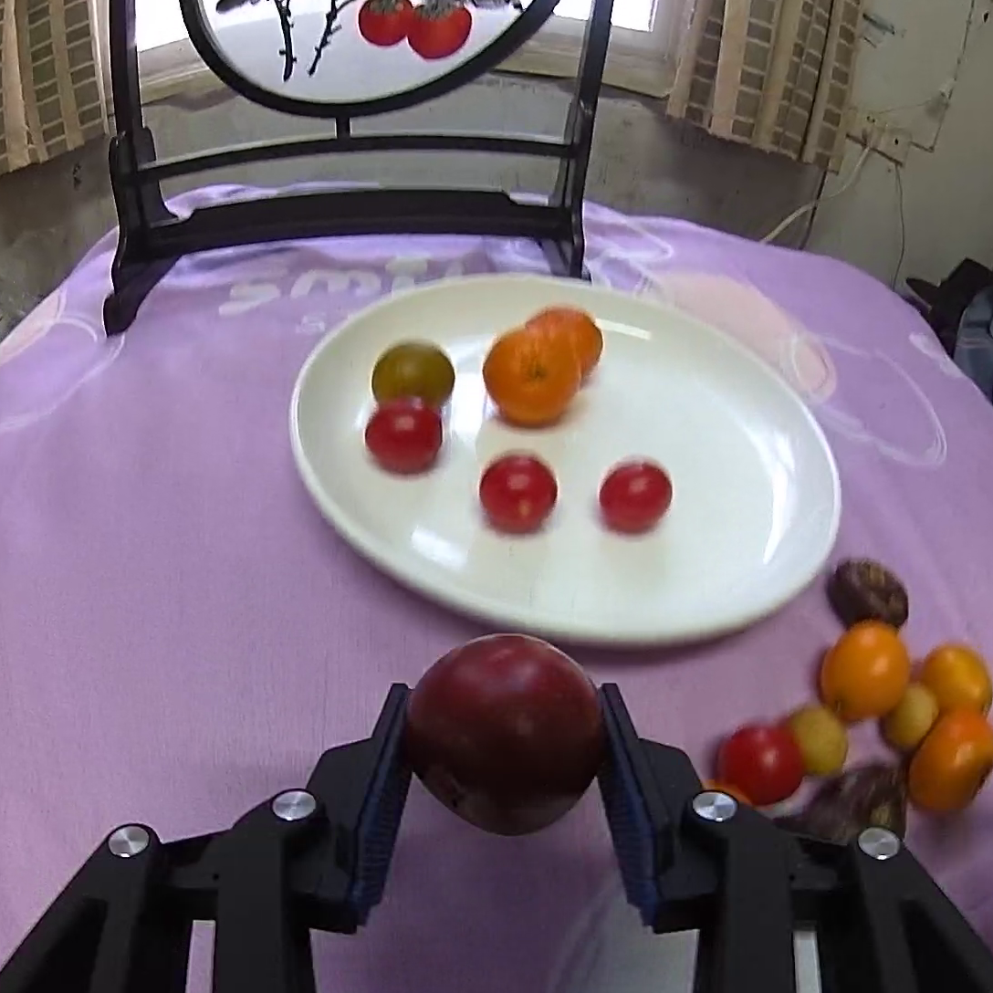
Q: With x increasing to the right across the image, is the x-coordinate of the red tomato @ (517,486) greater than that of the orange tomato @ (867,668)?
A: No
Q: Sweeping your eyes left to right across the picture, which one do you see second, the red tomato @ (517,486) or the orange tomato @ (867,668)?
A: The orange tomato
